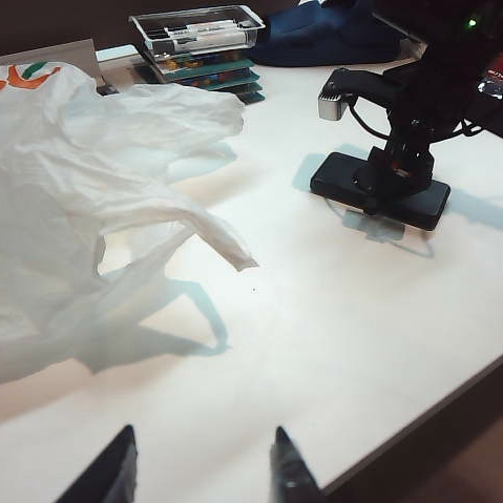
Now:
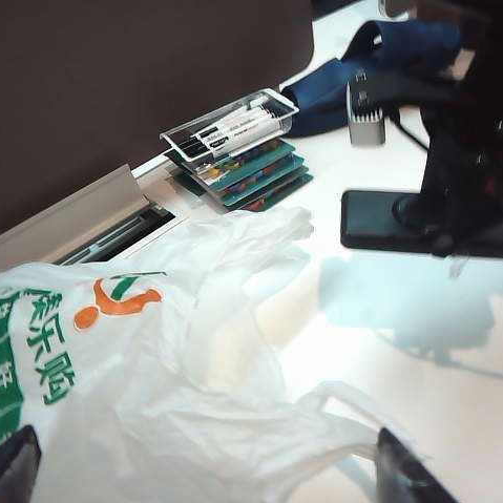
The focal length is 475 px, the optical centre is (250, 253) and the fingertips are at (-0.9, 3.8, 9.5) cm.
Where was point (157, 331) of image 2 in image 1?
[48, 93]
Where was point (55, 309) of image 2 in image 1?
out of view
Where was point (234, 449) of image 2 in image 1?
[85, 191]
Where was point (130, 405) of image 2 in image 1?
[8, 146]
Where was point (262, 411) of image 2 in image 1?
[119, 172]
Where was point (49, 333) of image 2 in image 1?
out of view
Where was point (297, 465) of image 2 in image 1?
[134, 212]
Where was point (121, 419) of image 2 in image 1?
out of view
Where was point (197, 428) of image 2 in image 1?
[59, 169]
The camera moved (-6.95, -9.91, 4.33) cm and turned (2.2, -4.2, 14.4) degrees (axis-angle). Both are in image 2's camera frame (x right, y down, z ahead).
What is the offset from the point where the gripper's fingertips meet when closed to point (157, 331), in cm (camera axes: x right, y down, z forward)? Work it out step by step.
Match in image 1: (48, 93)
Lens distortion: small
With the camera's turn undone = (48, 93) rotated by (-2.2, 4.2, -14.4) degrees = (60, 166)
Parallax in y = 166 - 331 = -165 px
Pixels from centre = 166 - 253 = -87 px
Depth = (focal length * move down - pixels from centre * move ahead) / parallax = (475 * (-9.91) - (-87) * 4.33) / (-165) = (-4707.25 - (-376.71)) / (-165) = -4330.54 / (-165) = 26.2 cm
Right of the camera = (x - centre x) * depth / focal length = (157 - 250) * 26.2 / 475 = -5.1 cm
Down from the camera = (y - centre y) * depth / focal length = (331 - 253) * 26.2 / 475 = 4.3 cm
From the fingertips = (right, down, depth) - fingertips = (-5.1, 4.3, 26.2) - (-0.9, 3.8, 9.5) = (-4.2, 0.5, 16.7) cm
Between the fingers? no
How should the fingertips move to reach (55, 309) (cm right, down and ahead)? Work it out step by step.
Match in image 1: out of view, so can't triangulate
Depth by eye ≈ 32.0 cm
Right of the camera = (x - centre x) * depth / focal length = (55 - 250) * 32.0 / 475 = -13.1 cm
Down from the camera = (y - centre y) * depth / focal length = (309 - 253) * 32.0 / 475 = 3.8 cm
From the fingertips = (right, down, depth) - fingertips = (-13.1, 3.8, 32.0) - (-0.9, 3.8, 9.5) = (-12.2, 0.0, 22.5) cm
Between the fingers? no
